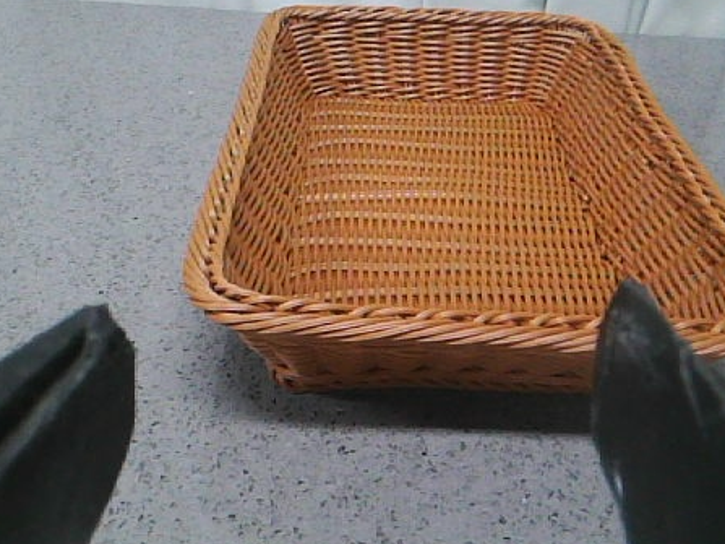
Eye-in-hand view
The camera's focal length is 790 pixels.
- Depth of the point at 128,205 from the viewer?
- 18.2 in
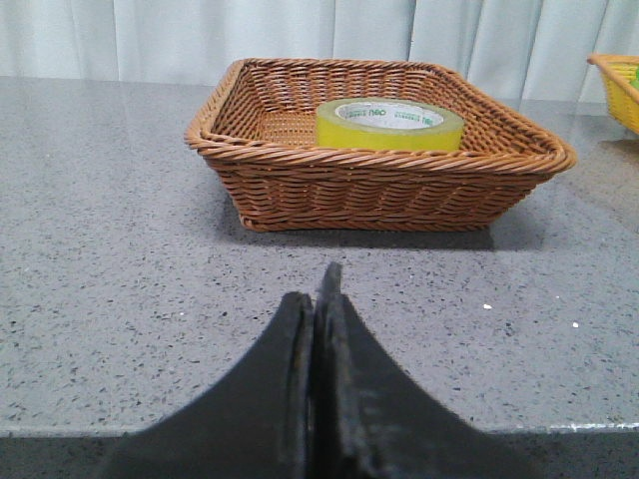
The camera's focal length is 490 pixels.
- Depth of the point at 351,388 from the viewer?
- 2.9 in
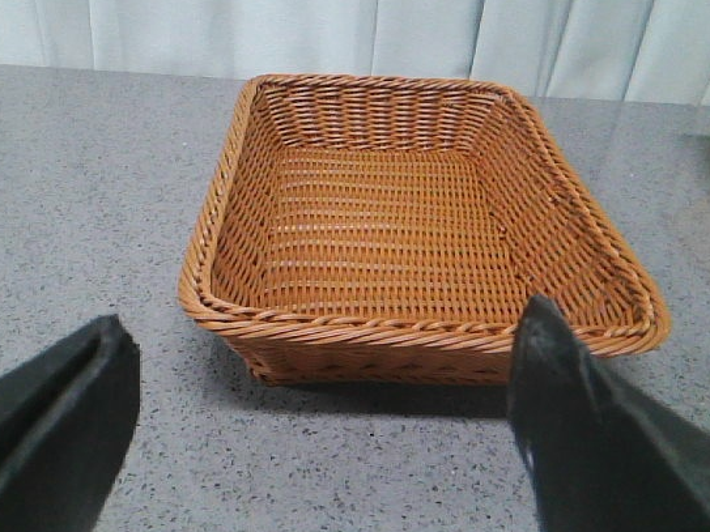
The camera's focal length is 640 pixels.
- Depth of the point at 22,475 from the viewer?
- 2.9 in
